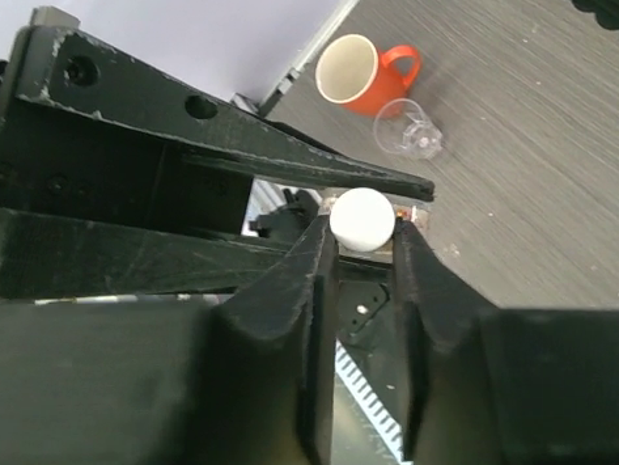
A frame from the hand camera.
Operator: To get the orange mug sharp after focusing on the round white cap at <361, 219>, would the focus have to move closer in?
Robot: no
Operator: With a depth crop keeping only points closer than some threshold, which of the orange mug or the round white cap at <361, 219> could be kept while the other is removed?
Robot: the round white cap
